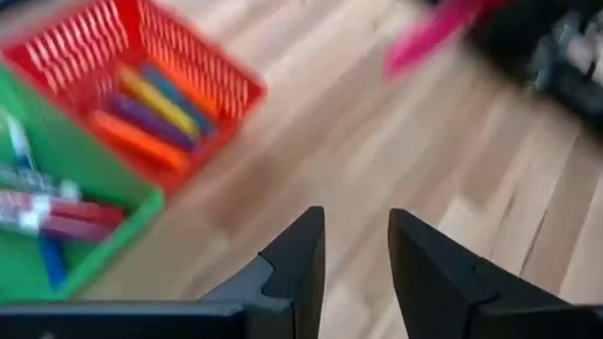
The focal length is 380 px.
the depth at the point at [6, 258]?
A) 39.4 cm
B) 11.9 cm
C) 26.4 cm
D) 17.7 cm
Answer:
C
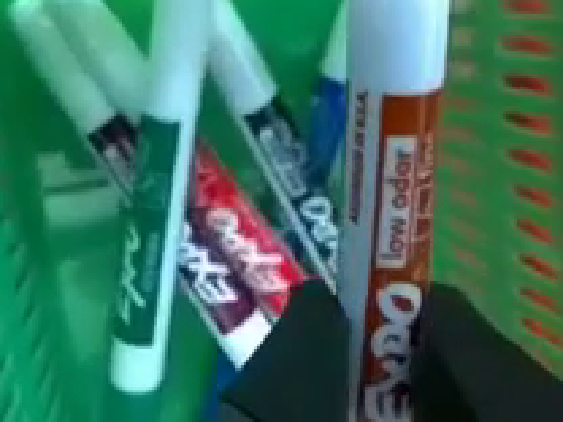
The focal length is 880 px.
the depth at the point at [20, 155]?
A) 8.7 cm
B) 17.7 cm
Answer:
B
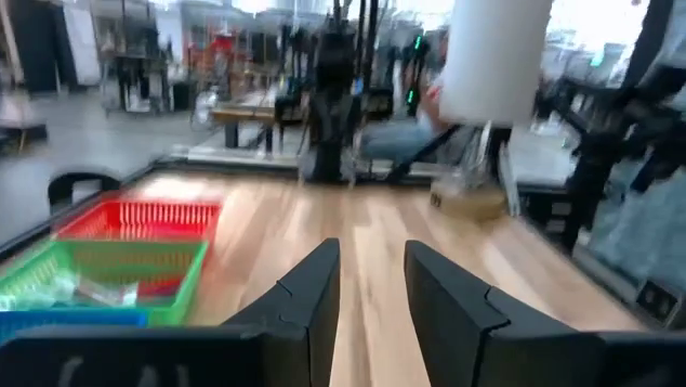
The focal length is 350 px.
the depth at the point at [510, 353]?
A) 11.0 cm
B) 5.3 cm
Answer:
B
